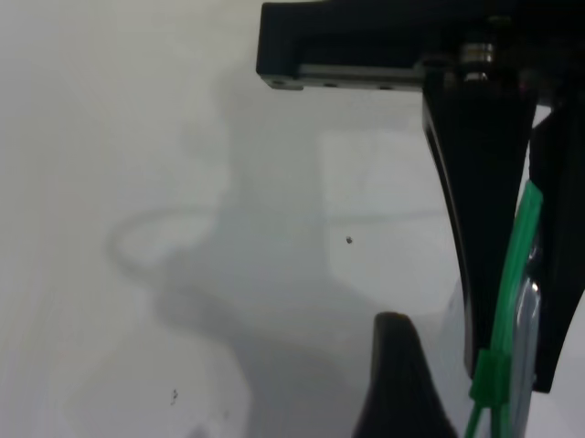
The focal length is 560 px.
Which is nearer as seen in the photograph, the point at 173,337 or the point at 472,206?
the point at 472,206

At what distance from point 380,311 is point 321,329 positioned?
0.04m

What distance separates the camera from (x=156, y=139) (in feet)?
1.19

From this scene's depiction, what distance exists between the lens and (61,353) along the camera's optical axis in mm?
297

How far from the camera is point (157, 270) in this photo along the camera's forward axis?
1.074 ft

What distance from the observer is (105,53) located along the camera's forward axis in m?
0.38

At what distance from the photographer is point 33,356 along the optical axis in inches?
11.54

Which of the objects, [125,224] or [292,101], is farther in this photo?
[292,101]

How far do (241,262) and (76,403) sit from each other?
0.385ft

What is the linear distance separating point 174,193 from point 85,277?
0.07 meters

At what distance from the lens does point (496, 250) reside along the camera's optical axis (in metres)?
0.14

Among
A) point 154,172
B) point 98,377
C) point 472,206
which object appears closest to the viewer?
point 472,206

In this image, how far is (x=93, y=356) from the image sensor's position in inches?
11.81

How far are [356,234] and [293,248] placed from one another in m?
0.04

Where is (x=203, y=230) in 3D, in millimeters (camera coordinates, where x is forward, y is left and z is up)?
(344, 59, -3)

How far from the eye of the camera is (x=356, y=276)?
35.7 cm

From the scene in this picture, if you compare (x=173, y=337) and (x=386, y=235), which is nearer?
(x=173, y=337)

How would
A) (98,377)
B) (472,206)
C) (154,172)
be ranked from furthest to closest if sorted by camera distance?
1. (154,172)
2. (98,377)
3. (472,206)

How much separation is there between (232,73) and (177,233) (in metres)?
0.13

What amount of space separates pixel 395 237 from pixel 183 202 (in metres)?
0.14

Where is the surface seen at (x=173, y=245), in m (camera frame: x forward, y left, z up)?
(0.336, 0.075, -0.012)

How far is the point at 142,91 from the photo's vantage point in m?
0.38

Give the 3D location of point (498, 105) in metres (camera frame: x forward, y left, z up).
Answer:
(0.137, -0.049, 0.029)
